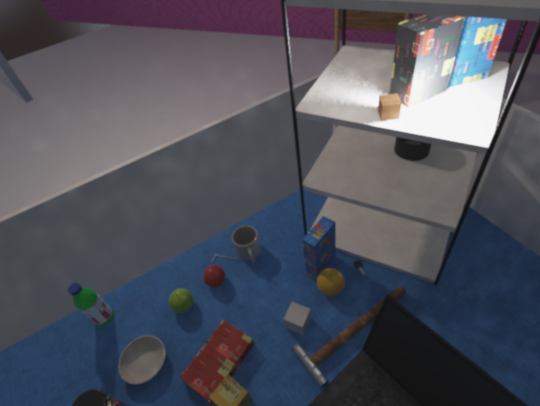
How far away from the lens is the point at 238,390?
2.698ft

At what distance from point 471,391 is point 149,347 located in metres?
0.757

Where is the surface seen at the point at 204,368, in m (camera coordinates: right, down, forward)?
(-0.161, 0.404, 0.894)

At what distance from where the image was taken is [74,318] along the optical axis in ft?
3.522

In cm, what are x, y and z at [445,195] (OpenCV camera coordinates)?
(42.1, -1.8, 88.3)

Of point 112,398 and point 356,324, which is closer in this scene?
point 112,398

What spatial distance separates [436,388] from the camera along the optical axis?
2.478ft

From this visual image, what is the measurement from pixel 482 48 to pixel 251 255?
0.742 meters

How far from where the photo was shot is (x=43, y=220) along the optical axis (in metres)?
1.224

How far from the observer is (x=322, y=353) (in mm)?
893

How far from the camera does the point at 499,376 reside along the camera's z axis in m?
0.832

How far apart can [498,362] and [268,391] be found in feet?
1.768

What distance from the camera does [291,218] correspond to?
3.998 feet

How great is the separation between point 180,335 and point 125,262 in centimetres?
65.3

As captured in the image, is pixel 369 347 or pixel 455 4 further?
pixel 369 347

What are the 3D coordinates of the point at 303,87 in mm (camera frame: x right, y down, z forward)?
(134, -460, 1463)

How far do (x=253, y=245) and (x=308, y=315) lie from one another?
263 mm

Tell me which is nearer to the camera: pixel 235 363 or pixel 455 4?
pixel 455 4

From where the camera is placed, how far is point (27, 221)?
119.9 cm

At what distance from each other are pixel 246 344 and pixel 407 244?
538mm

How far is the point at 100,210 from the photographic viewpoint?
131.8 centimetres

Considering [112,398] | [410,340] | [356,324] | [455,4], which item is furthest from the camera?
[356,324]

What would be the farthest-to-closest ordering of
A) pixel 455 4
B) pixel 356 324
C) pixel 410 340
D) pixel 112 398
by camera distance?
1. pixel 356 324
2. pixel 112 398
3. pixel 410 340
4. pixel 455 4
